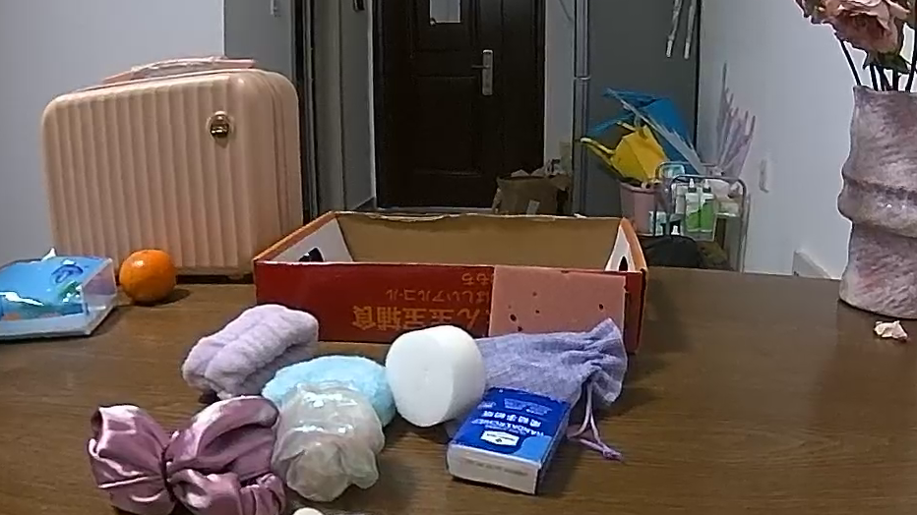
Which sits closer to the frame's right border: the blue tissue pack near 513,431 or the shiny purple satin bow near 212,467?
the blue tissue pack

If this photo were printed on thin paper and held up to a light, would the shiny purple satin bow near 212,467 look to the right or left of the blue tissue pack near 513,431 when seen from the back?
right

